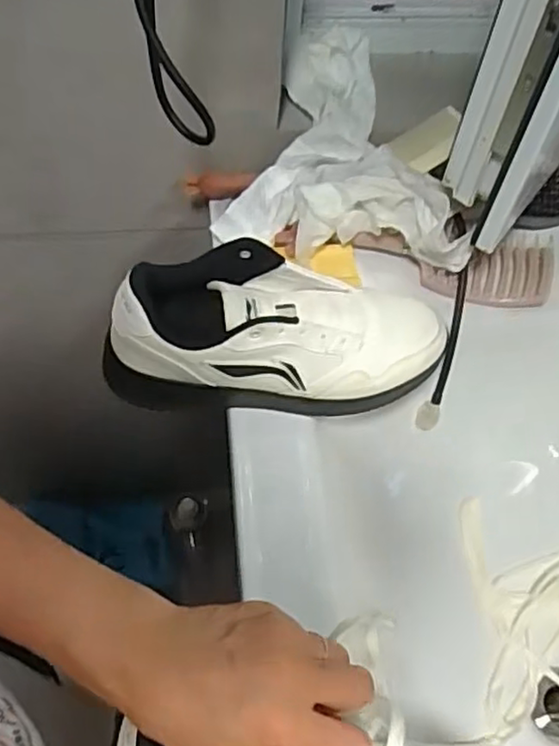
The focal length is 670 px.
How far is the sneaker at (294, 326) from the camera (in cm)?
53.3
